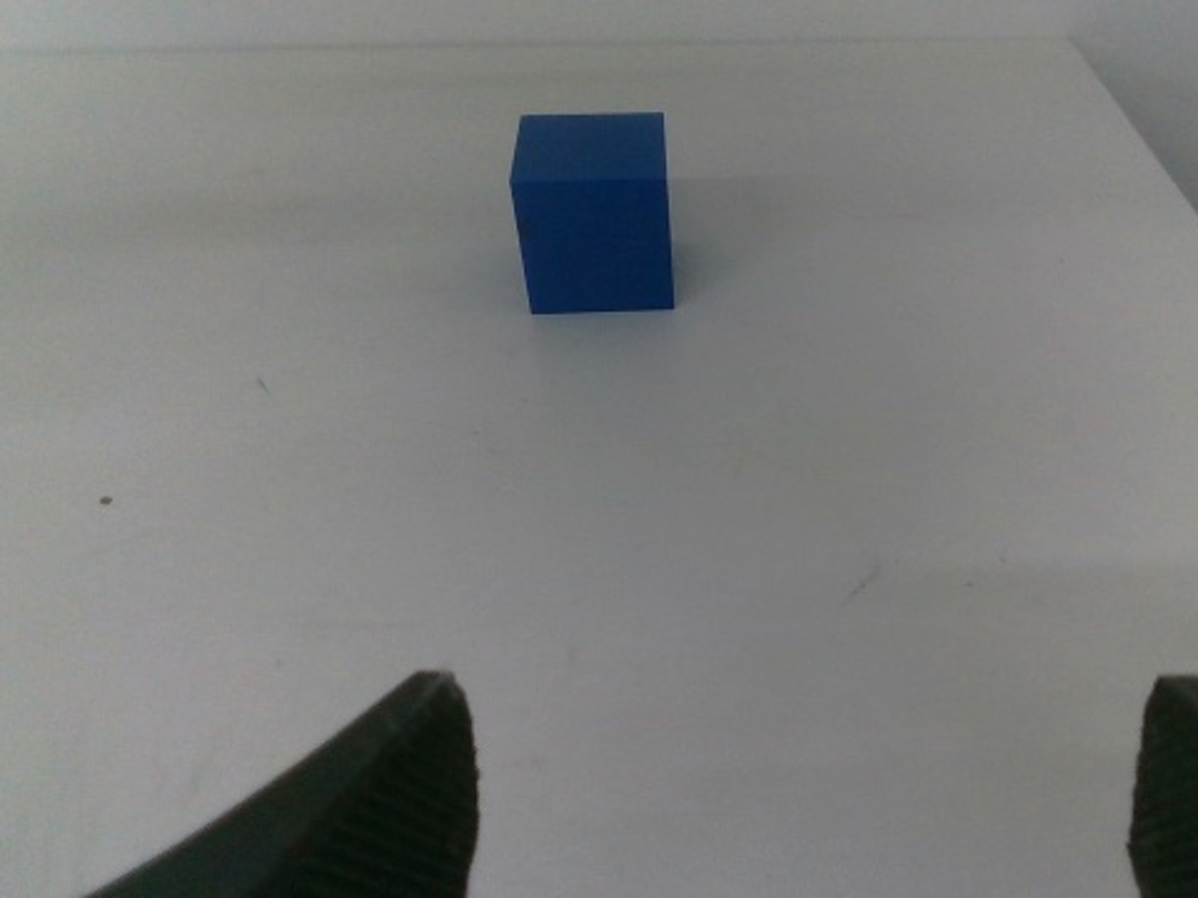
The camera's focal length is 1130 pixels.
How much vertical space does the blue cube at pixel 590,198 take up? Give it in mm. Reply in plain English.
It's 49 mm tall.
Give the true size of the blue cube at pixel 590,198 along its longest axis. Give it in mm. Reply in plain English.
About 70 mm, I think.
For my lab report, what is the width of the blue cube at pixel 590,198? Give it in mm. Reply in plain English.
roughly 49 mm
